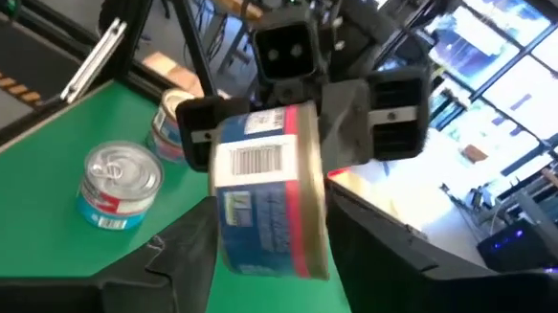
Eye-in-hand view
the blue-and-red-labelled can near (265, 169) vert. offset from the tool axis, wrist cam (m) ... up 0.01
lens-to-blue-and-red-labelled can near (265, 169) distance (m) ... 0.12
